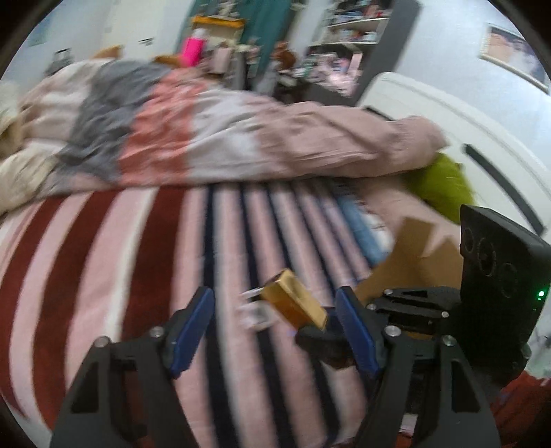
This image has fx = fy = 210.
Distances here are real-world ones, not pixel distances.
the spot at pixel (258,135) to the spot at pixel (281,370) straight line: 47 centimetres
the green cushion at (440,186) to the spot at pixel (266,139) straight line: 62 centimetres
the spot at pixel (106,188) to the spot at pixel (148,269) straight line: 23 centimetres
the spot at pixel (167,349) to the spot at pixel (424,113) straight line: 130 centimetres
